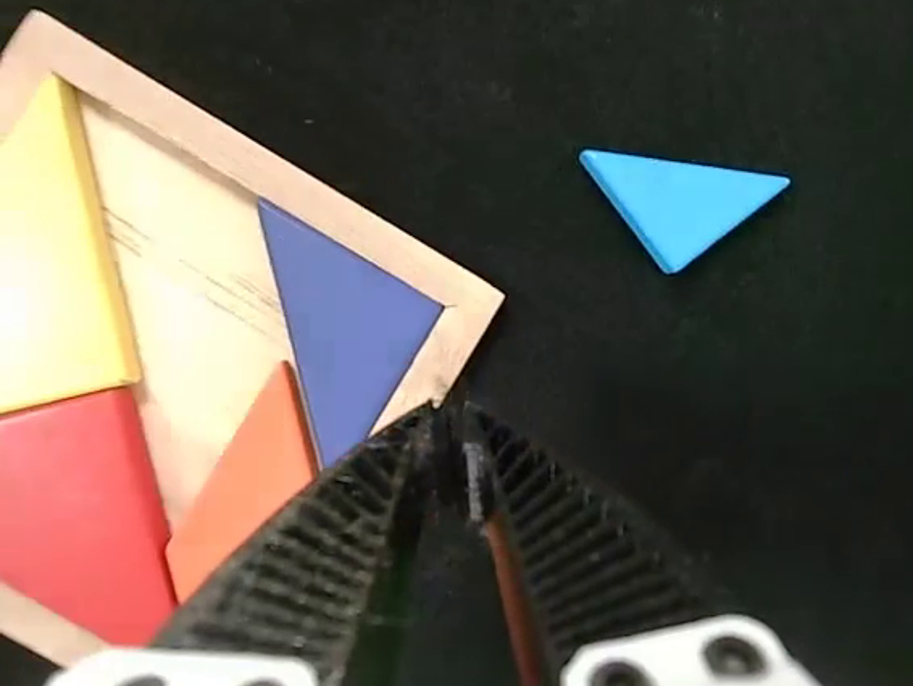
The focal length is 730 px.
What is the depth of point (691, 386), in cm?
16.9
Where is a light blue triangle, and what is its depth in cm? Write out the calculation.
Location: (686, 204)
Edges: (670, 274), (685, 162)
Size in the image = sqrt((685 - 670)^2 + (274 - 162)^2) = 113 px
Real size ≈ 2.5 cm
Distance from the camera = focal length * real size / size in the image = 730 * 2.5 / 113 = 16.2 cm
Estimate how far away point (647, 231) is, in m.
0.16
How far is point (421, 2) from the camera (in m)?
0.16
